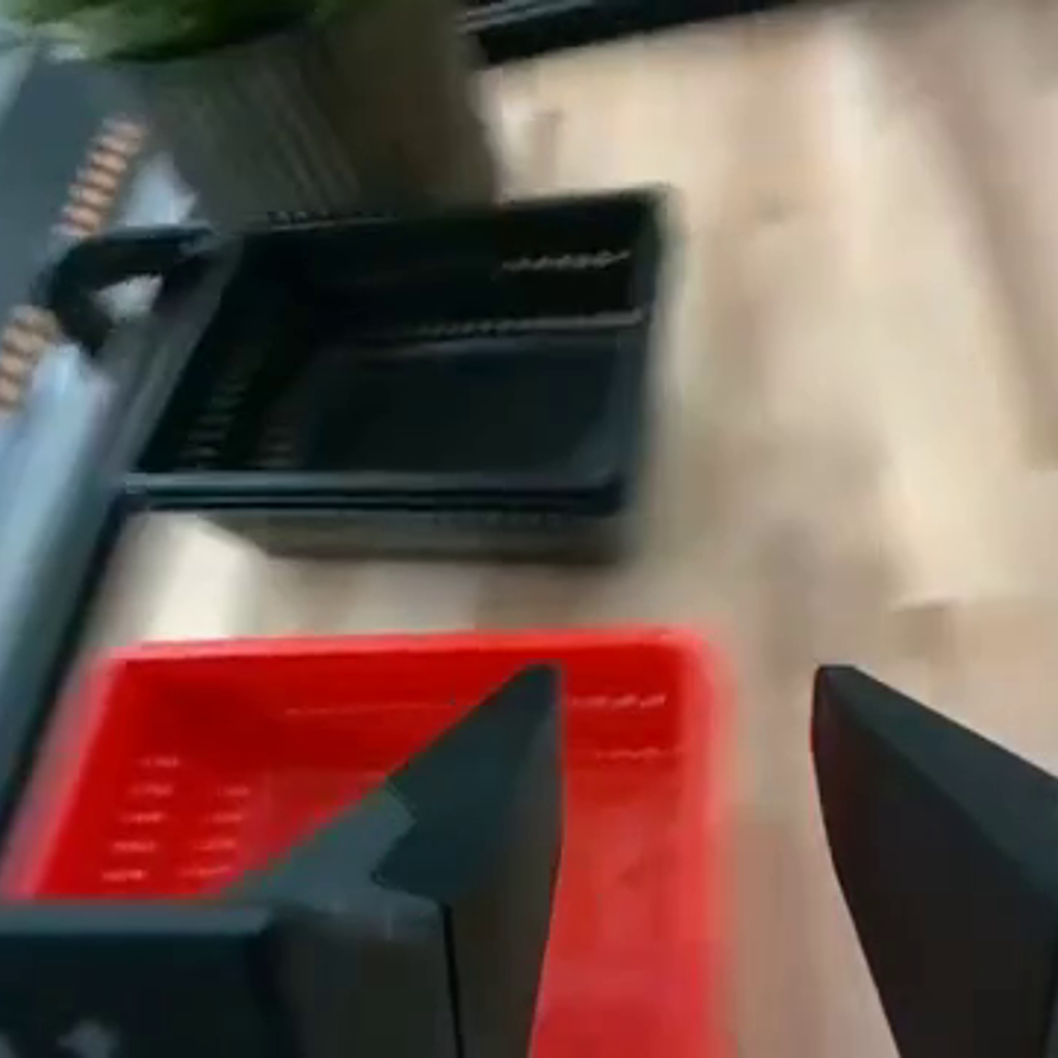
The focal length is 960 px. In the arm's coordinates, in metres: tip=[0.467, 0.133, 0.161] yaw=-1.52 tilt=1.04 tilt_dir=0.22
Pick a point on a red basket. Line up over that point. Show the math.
Red basket: at (221, 739)
Spot straight below the gripper: (827, 998)
Gap right in the image ≈ -0.152 m
Gap up in the image ≈ 0.065 m
Image right, in the arm's axes = (cos(yaw), sin(yaw)) = (cos(-1.52), sin(-1.52)) = (0.051, -0.999)
Image up, in the arm's axes = (-sin(yaw), cos(yaw)) = (0.999, 0.051)
Move = gap right × image right + gap up × image up = -0.152 × (0.051, -0.999) + 0.065 × (0.999, 0.051) = (0.057, 0.155) m
New position = tip + move = (0.467, 0.133) + (0.057, 0.155) = (0.524, 0.288) m
Distance to move = √(0.057² + 0.155²) = 0.165 m
Lined up already (within 0.02 m)? 0.165 ≥ 0.02, so no
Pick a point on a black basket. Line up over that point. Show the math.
Black basket: at (398, 412)
Spot straight below the gripper: (827, 998)
Gap right in the image ≈ -0.121 m
Gap up in the image ≈ 0.192 m
Image right, in the arm's axes = (cos(yaw), sin(yaw)) = (cos(-1.52), sin(-1.52)) = (0.051, -0.999)
Image up, in the arm's axes = (-sin(yaw), cos(yaw)) = (0.999, 0.051)
Move = gap right × image right + gap up × image up = -0.121 × (0.051, -0.999) + 0.192 × (0.999, 0.051) = (0.186, 0.131) m
New position = tip + move = (0.467, 0.133) + (0.186, 0.131) = (0.653, 0.264) m
Distance to move = √(0.186² + 0.131²) = 0.228 m
Lined up already (within 0.02 m)? 0.228 ≥ 0.02, so no
